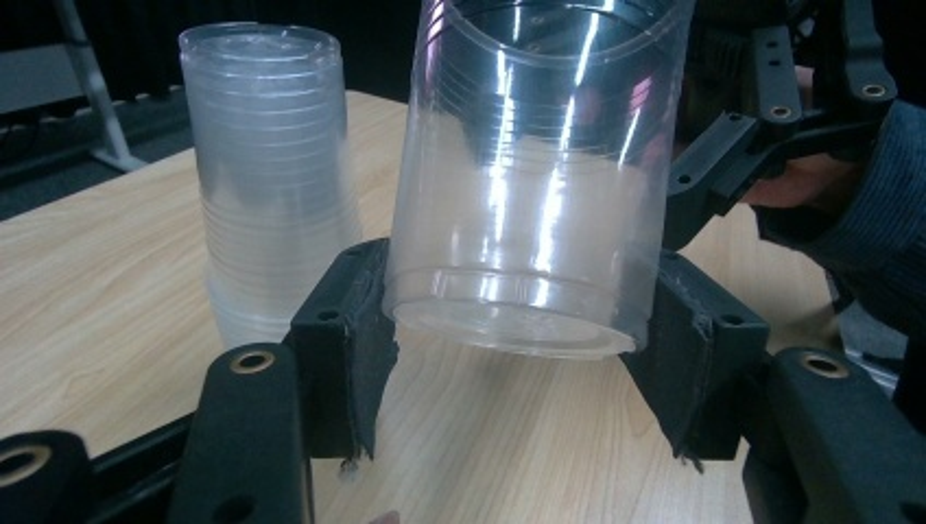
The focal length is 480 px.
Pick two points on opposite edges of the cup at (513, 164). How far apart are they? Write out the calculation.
Actual size ≈ 4.7 cm
Edges: (405, 150), (664, 184)
Size in the image = sqrt((664 - 405)^2 + (184 - 150)^2) = 261 px
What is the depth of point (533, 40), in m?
0.076
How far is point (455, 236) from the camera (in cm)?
7.8
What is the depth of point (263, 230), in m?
0.166
